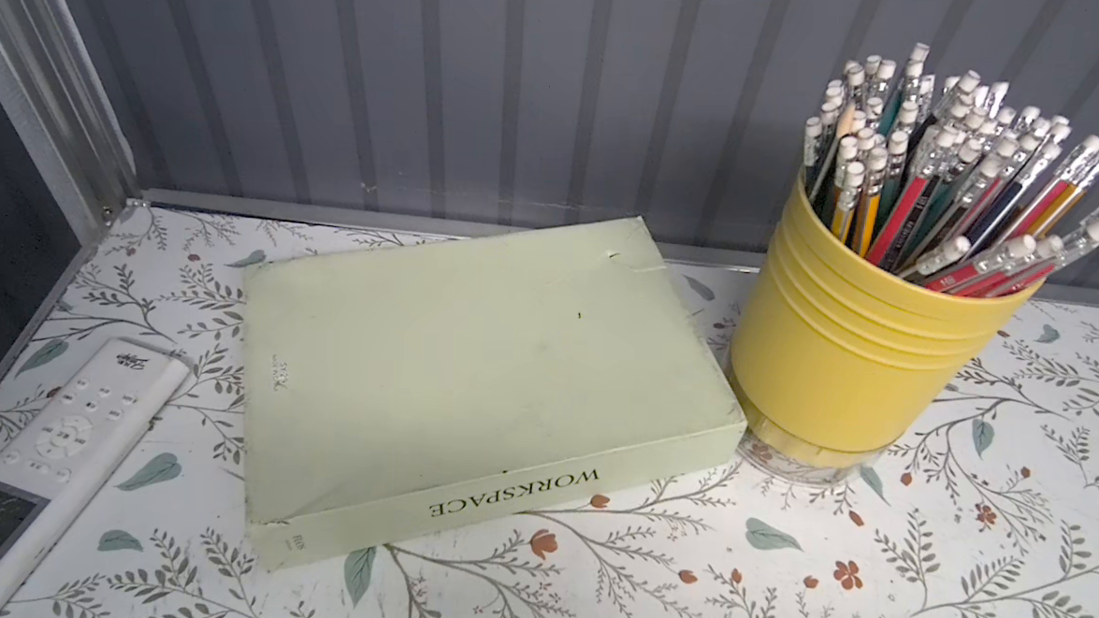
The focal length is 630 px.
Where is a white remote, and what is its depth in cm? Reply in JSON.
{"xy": [16, 509], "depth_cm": 31.5}
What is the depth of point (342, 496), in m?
0.31
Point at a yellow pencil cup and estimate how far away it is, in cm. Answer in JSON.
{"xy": [852, 345], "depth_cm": 29.6}
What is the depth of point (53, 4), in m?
0.42
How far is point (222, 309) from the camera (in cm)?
42.7
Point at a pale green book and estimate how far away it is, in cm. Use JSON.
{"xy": [471, 380], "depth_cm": 35.9}
